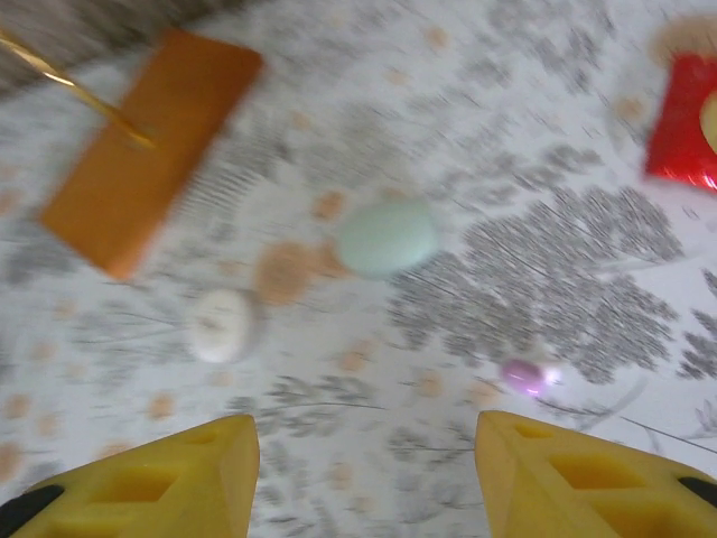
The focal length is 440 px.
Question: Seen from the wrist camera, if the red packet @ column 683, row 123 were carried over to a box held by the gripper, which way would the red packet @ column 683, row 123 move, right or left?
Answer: Left

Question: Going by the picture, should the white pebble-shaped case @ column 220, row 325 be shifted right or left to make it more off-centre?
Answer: Left

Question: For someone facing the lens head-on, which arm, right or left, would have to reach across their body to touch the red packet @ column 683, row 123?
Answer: Right

